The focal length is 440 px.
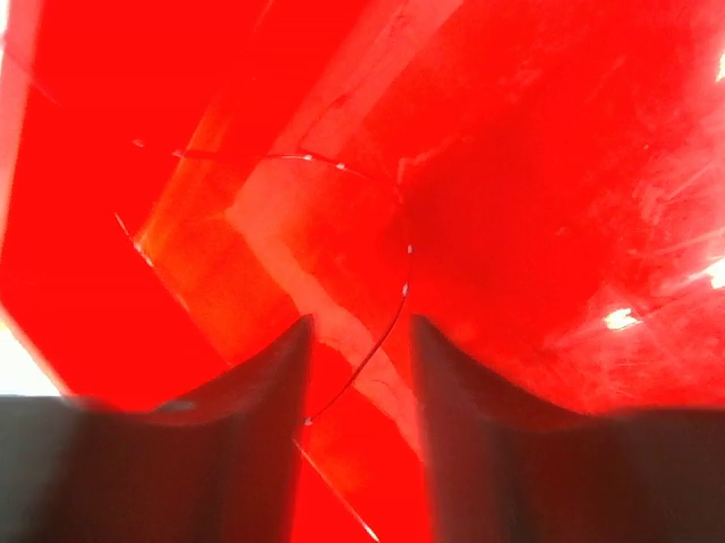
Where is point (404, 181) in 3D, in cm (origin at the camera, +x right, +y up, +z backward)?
(1.5, 3.6, -16.7)

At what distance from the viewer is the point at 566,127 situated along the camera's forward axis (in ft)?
0.440

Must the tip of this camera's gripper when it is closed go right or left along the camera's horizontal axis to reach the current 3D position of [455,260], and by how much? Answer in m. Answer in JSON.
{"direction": "right", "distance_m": 0.036}

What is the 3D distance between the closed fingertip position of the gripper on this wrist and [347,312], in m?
0.056

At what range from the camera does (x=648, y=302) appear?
0.461ft

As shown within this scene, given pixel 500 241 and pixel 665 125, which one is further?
pixel 500 241

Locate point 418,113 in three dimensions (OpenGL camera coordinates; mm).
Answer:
(19, 58, -155)

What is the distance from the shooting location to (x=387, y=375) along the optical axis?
0.208 m

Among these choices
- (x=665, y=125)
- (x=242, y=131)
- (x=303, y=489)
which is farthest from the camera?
(x=303, y=489)

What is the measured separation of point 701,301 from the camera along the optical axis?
0.436 feet

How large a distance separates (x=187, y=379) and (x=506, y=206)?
0.193m

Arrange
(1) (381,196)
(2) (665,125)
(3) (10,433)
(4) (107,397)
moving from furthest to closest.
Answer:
(4) (107,397)
(1) (381,196)
(2) (665,125)
(3) (10,433)

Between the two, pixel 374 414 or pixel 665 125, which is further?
pixel 374 414

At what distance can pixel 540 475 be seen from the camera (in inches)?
2.04

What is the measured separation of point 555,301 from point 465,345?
1.62 inches

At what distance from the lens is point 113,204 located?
0.214m

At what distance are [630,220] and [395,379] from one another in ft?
0.387

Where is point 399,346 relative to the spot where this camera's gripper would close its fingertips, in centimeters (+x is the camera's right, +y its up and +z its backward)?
(1.7, -1.4, -4.9)

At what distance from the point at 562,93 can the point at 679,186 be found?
0.140 ft

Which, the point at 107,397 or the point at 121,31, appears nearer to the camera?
the point at 121,31

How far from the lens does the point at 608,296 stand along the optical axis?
0.146 meters

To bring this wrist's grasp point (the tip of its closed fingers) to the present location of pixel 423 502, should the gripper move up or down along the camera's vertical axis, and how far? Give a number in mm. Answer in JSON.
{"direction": "down", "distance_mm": 100}

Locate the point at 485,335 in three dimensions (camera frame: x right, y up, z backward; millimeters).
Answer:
(48, -23, -174)

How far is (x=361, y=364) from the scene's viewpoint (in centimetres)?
21.4

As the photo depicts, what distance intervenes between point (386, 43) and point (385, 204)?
57mm

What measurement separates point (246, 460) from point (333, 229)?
129 mm

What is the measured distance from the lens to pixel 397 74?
0.153 meters
